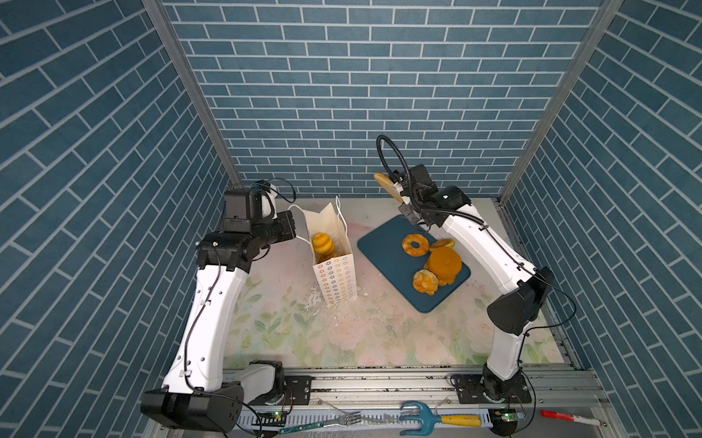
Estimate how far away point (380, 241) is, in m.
1.090
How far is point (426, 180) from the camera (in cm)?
61.8
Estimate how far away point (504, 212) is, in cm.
127.2
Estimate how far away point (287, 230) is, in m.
0.617
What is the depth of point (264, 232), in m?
0.561
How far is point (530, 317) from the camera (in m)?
0.523
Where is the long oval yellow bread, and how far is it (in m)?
(323, 246), 0.897 m
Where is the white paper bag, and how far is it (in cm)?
(333, 258), 72.4 cm
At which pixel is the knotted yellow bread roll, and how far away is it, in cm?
(425, 281), 89.3 cm
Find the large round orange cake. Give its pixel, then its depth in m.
(445, 262), 0.923 m
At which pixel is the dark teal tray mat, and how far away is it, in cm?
(383, 245), 106.9 cm
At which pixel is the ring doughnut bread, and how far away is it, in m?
(424, 245), 1.047 m
